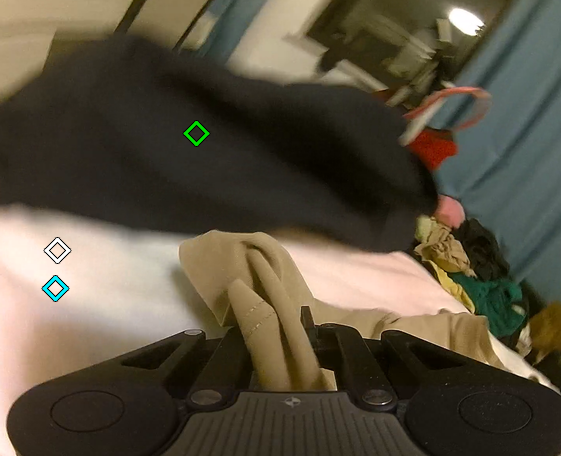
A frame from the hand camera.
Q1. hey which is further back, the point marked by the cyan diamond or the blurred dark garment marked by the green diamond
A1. The blurred dark garment marked by the green diamond

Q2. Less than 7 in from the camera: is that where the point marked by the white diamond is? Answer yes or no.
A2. Yes

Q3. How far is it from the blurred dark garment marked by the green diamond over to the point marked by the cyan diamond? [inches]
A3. Approximately 4.9 in

